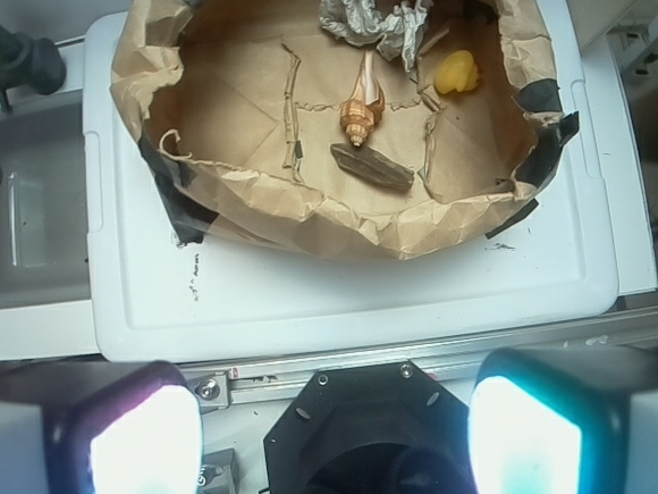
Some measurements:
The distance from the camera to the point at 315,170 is 292 mm.
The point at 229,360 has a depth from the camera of 281 mm.
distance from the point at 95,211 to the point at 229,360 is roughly 159 mm
